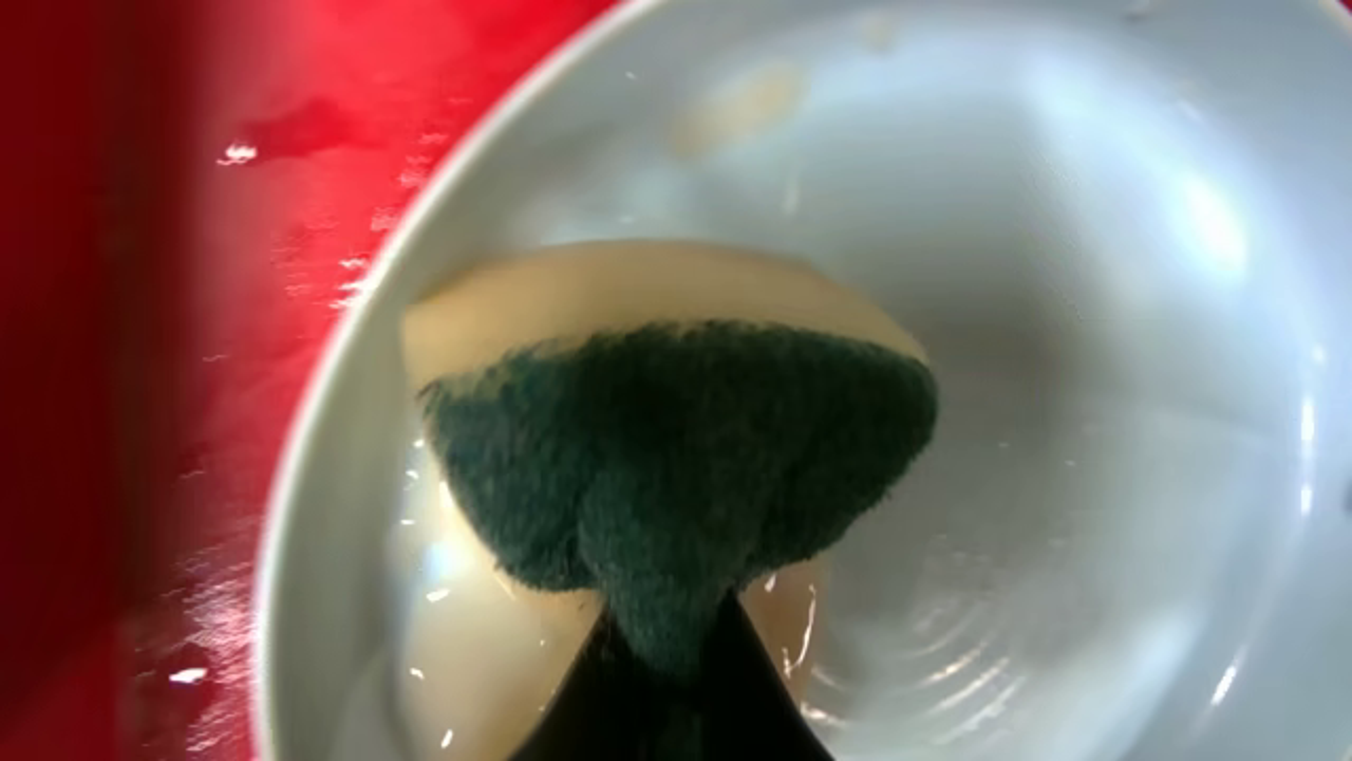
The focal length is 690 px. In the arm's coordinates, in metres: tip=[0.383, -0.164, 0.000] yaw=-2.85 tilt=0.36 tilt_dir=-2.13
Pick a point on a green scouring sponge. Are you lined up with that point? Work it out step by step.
Green scouring sponge: at (679, 398)
Where the gripper would land: (662, 609)
Error right in the picture ~ -0.004 m
Error up in the picture ~ 0.037 m
Picture right, in the arm's axes = (cos(yaw), sin(yaw)) = (cos(-2.85), sin(-2.85)) = (-0.958, -0.287)
Picture up, in the arm's axes = (-sin(yaw), cos(yaw)) = (0.287, -0.958)
Move = error right * picture right + error up * picture up = -0.004 * (-0.958, -0.287) + 0.037 * (0.287, -0.958) = (0.014, -0.034) m
Target = tip + move = (0.383, -0.164) + (0.014, -0.034) = (0.397, -0.198) m
Length of the move = sqrt(0.014**2 + (-0.034)**2) = 0.037 m
Lined up (within 0.02 m)? 0.037 >= 0.02, so no
